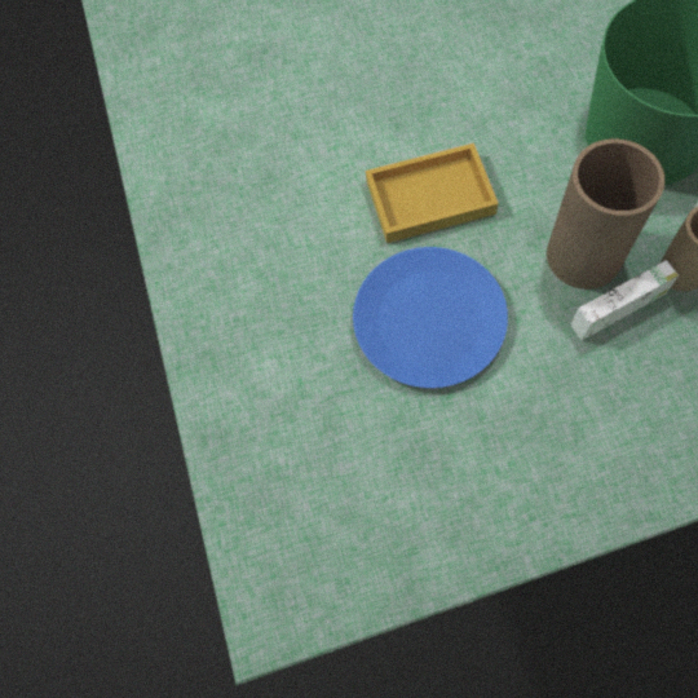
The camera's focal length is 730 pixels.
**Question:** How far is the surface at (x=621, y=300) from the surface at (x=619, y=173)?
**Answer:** 125 millimetres.

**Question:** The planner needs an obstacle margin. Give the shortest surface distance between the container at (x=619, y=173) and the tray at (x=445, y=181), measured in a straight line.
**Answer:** 67 millimetres.

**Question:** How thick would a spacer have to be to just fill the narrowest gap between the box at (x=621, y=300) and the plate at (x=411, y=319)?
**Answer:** 67 millimetres.

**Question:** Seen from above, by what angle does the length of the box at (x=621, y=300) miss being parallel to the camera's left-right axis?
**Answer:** 28 deg.

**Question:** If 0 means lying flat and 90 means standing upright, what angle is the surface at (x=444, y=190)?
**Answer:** 0 deg.

